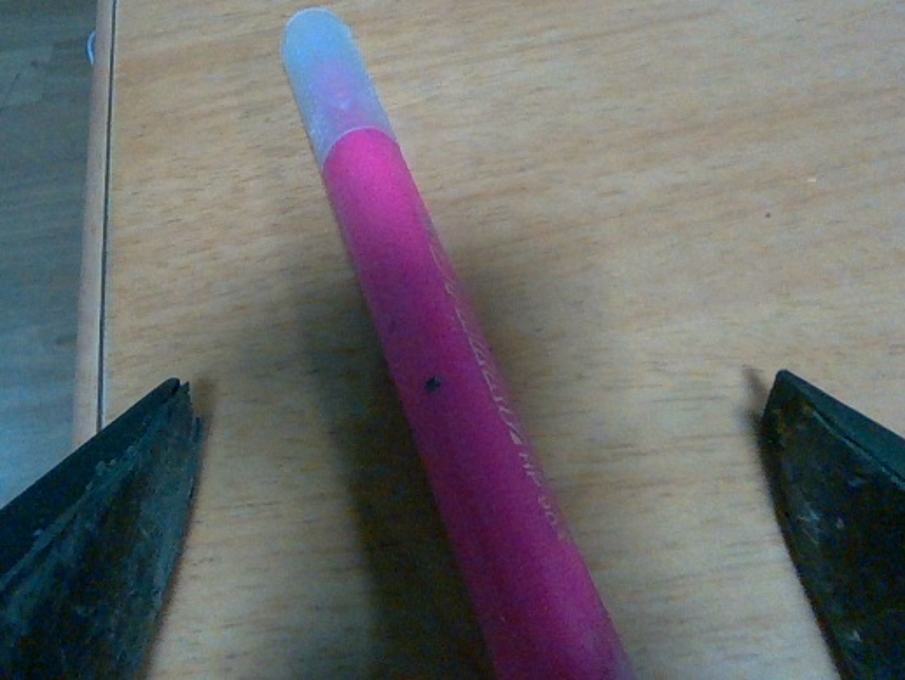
how far left right up down to get on the pink marker 8 mm to the right and 8 mm down
